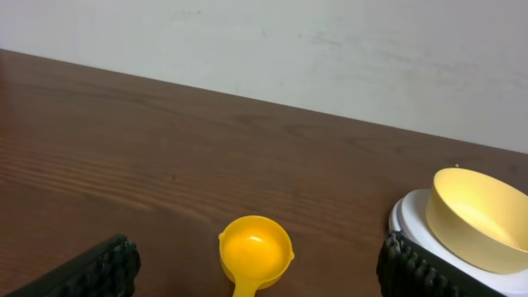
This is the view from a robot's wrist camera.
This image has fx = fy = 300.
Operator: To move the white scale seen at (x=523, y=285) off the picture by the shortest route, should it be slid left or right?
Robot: right
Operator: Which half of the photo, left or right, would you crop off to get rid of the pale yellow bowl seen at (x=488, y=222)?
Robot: right
